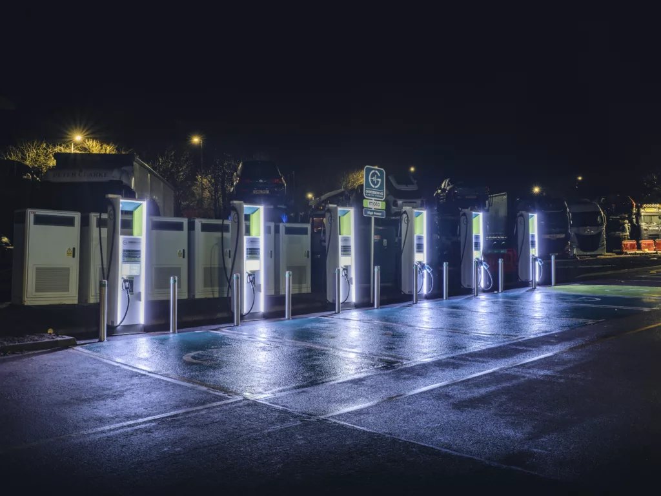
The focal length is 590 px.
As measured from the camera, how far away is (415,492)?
12.2 feet

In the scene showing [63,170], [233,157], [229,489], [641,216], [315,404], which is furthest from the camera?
[233,157]

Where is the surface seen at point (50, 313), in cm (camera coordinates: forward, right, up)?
(1206, -572, -134)

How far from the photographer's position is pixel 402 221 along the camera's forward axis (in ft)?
55.0

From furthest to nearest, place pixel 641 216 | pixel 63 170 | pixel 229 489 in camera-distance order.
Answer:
pixel 641 216, pixel 63 170, pixel 229 489

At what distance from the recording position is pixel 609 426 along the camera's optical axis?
16.4 ft

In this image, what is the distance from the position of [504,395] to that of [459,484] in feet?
7.97

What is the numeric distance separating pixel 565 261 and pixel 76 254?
2827cm

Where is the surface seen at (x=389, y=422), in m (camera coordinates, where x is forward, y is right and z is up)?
(5.21, 0.52, -1.53)

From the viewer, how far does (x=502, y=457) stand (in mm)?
4332

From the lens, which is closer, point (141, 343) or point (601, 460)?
point (601, 460)

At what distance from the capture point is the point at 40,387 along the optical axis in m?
6.59

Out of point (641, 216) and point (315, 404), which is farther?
point (641, 216)

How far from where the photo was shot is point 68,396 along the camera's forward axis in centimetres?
618

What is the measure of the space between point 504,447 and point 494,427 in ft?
1.61

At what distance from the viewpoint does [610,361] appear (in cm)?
761

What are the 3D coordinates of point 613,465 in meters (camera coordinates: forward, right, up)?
(4.13, 1.98, -1.52)

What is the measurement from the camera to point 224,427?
5.10 m

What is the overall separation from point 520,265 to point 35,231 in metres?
15.4

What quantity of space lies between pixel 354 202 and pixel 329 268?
9.77 m

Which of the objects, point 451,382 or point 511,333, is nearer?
point 451,382

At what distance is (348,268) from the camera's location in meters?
14.6

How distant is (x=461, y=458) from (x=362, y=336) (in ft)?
18.9
